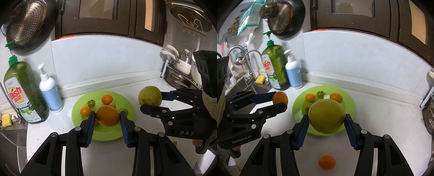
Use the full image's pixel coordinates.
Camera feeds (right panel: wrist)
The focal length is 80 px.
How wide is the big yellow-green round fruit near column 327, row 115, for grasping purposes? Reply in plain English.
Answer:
Approximately 4.8 cm.
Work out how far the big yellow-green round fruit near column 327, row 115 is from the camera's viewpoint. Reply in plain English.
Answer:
9.4 cm from the camera.
